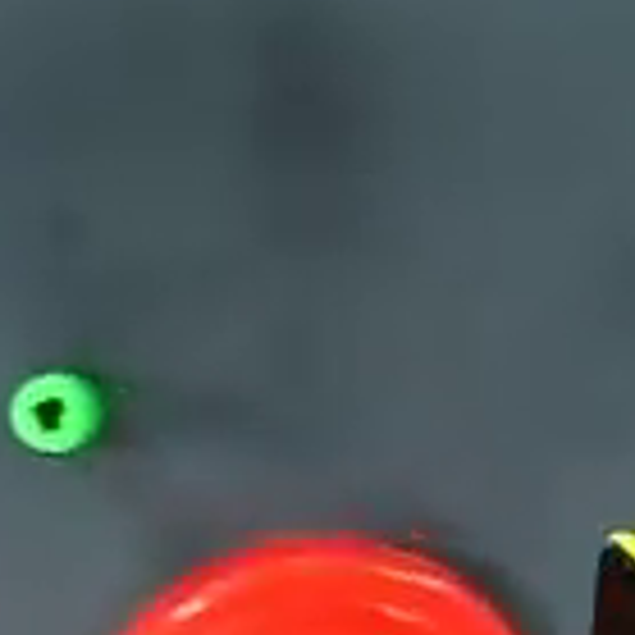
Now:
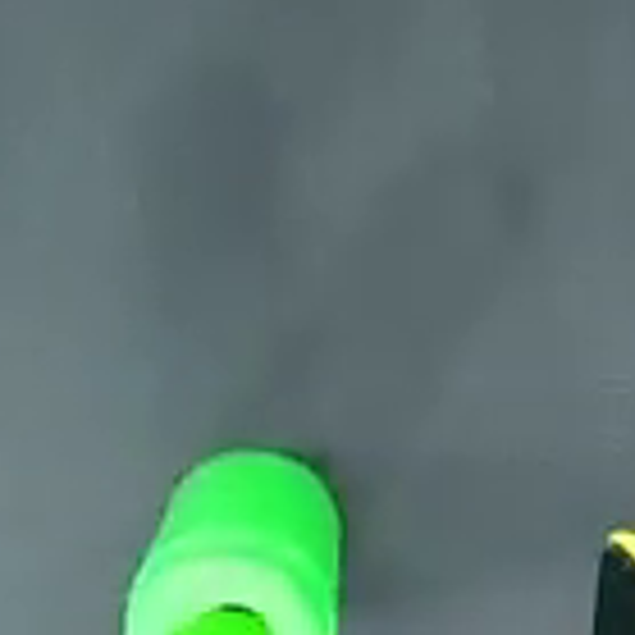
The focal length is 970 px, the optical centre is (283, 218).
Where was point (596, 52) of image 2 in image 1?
[246, 212]
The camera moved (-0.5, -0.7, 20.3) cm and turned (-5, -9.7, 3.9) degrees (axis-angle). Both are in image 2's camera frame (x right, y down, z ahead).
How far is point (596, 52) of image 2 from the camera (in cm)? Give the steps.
In image 1: (246, 212)
Lens distortion: too large to triangulate
Depth by eye ≈ 14.9 cm
